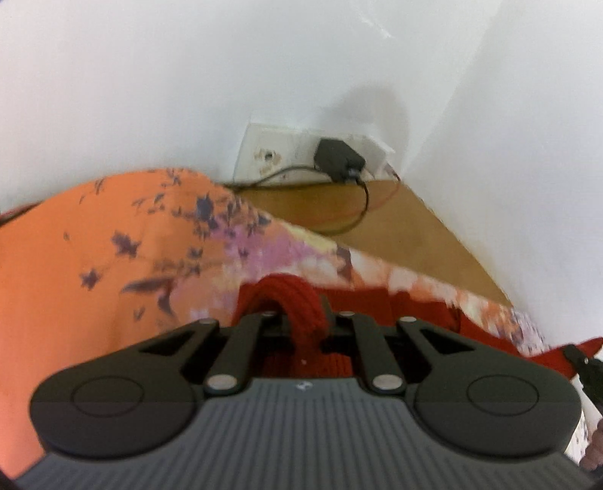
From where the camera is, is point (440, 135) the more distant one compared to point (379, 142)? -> Yep
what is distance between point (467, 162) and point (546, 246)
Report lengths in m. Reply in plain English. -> The actual distance between point (467, 162) and point (546, 246) is close to 0.238 m.
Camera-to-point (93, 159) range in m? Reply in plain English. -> The distance between the lens and point (93, 159) is 0.233 m.
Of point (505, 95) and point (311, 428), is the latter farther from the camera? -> Nope
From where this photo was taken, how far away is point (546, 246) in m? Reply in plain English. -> The range from the camera to point (546, 246) is 0.382 m.
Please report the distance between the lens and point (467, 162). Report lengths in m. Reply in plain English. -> Along the camera's viewing axis, point (467, 162) is 0.489 m out.
